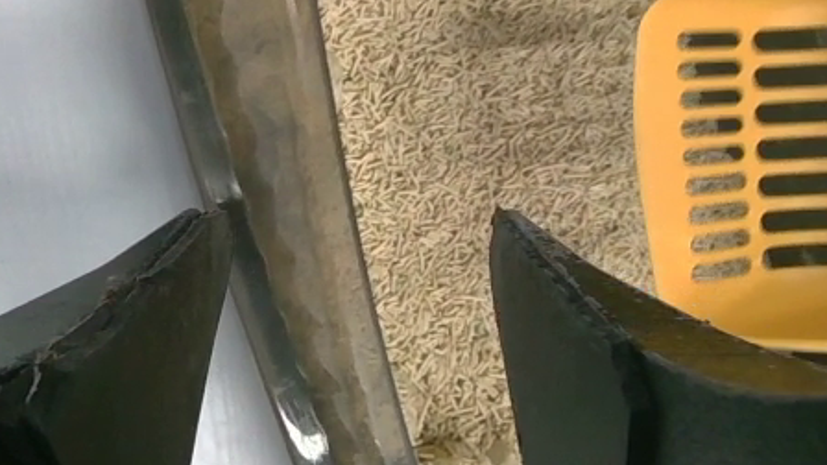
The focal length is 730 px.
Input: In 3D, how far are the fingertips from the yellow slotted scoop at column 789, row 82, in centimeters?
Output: 14.4
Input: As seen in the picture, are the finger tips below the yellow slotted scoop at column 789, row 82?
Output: yes
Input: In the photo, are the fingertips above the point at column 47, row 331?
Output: yes
